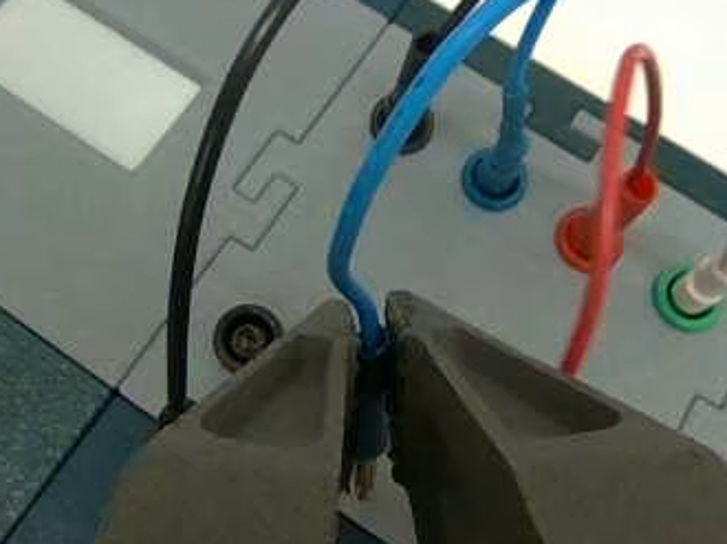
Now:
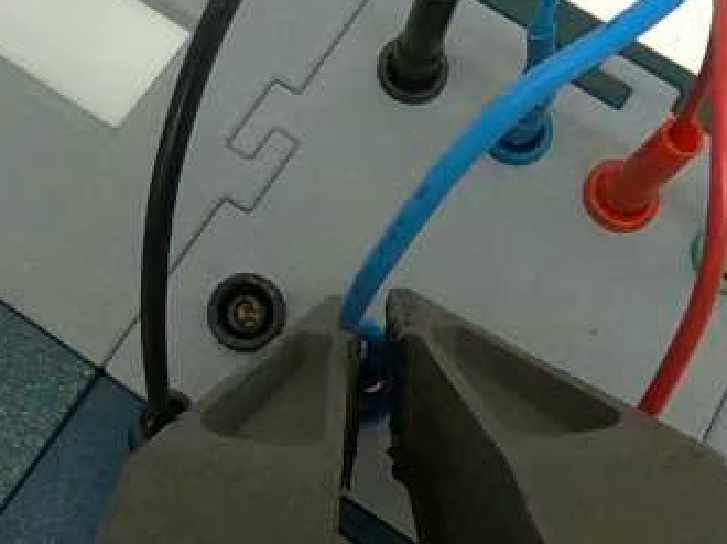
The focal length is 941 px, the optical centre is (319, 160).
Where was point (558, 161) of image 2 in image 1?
[532, 208]
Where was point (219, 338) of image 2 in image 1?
[222, 361]
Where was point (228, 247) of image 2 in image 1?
[232, 282]
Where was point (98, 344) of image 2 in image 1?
[113, 367]
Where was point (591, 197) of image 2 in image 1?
[562, 240]
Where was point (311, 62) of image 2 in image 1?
[311, 116]
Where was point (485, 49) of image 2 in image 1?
[466, 105]
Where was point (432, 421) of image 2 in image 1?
on the gripper
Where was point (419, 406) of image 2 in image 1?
on the gripper
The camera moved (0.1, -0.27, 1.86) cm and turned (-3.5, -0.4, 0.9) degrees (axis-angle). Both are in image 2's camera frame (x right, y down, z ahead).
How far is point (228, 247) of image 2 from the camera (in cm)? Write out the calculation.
In image 1: (232, 282)
Lens distortion: small
Without the rotation = (232, 282) rotated by (3.5, 0.4, -0.9) degrees = (241, 225)
Parallax in y = 225 − 247 = -22 px
Pixels from centre = 225 − 160 = 65 px
Depth = (focal length × move down − pixels from centre × move ahead) ÷ parallax = (941 × (-0.27) − 65 × 1.86) ÷ (-22) = (-254.07 − 120.9) ÷ (-22) = -374.97 ÷ (-22) = 17.0 cm
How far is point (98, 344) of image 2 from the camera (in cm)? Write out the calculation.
In image 1: (113, 367)
Lens distortion: small
Without the rotation = (113, 367) rotated by (3.5, 0.4, -0.9) degrees = (125, 310)
Parallax in y = 310 − 344 = -34 px
Pixels from centre = 310 − 160 = 150 px
Depth = (focal length × move down − pixels from centre × move ahead) ÷ parallax = (941 × (-0.27) − 150 × 1.86) ÷ (-34) = (-254.07 − 279) ÷ (-34) = -533.07 ÷ (-34) = 15.7 cm
